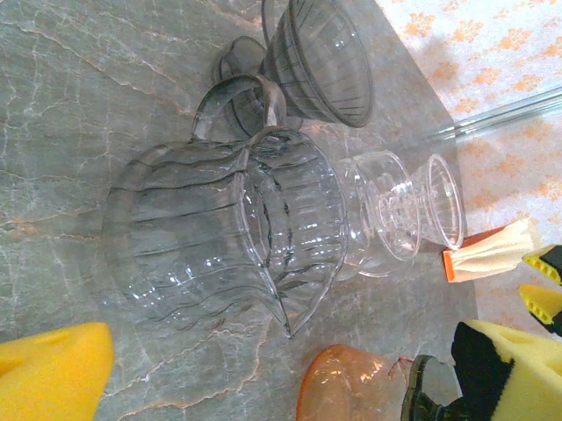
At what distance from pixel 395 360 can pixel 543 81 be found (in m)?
0.71

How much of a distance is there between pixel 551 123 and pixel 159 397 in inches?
36.56

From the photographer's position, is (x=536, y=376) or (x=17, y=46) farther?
(x=17, y=46)

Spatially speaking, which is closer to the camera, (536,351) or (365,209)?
(536,351)

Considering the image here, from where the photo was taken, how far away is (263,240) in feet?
0.81

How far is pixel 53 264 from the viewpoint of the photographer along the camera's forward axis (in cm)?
16.1

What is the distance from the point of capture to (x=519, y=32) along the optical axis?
2.060ft

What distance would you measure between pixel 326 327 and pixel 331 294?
31 mm

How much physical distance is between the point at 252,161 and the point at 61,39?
0.12m

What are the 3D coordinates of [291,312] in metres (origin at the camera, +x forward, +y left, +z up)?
(0.148, -0.007, -0.044)

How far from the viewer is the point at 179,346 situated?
0.20 m

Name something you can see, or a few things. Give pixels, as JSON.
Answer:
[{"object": "clear ribbed dripper", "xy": [320, 61]}]

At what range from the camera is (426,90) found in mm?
717

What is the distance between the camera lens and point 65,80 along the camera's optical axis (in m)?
0.18

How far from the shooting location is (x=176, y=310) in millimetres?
168

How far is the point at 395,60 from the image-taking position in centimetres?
60.2

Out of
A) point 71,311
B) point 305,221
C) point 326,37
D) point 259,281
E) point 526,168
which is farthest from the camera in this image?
point 526,168

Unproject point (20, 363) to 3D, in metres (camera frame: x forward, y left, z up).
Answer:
(0.070, 0.053, -0.031)
